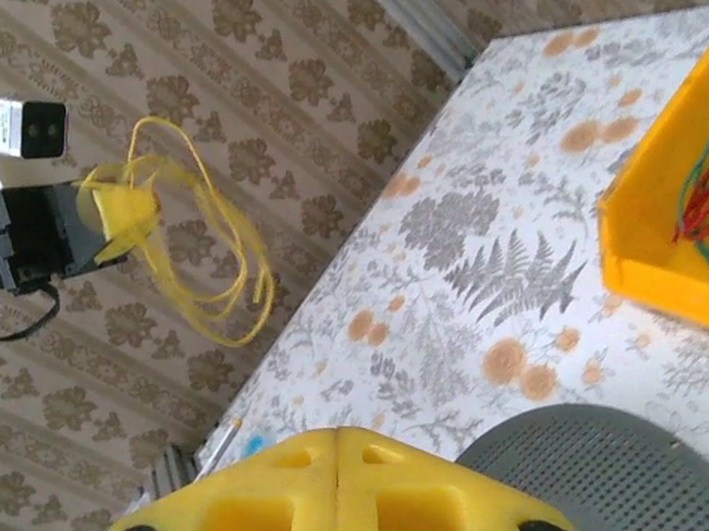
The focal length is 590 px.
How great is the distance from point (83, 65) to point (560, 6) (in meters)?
0.578

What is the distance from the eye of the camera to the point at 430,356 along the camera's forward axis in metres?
0.560

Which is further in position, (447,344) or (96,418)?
(96,418)

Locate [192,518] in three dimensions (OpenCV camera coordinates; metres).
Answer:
(-0.018, 0.028, 0.066)

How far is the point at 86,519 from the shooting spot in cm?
84.4

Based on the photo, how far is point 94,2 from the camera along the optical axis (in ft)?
2.235

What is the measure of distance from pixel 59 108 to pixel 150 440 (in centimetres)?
59.0

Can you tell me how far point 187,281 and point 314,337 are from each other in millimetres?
214

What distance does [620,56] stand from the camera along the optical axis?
594 mm

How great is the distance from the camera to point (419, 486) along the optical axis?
73mm

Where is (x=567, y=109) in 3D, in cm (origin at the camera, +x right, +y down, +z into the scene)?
(22.1, -16.2, 60.8)

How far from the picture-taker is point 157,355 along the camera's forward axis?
82.7cm

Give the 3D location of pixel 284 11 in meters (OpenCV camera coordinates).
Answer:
(-0.096, -0.348, 0.778)

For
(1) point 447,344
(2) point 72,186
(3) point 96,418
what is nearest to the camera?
(2) point 72,186

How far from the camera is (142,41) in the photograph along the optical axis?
0.715 m

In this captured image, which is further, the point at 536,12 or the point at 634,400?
the point at 536,12

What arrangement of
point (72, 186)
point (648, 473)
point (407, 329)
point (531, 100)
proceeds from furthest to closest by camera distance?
point (531, 100)
point (407, 329)
point (72, 186)
point (648, 473)

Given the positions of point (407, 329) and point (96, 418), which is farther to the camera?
point (96, 418)

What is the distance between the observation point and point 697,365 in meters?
0.376

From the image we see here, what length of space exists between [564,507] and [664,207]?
0.717 ft

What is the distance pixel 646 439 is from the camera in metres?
0.306

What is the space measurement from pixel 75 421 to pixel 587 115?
0.751 metres
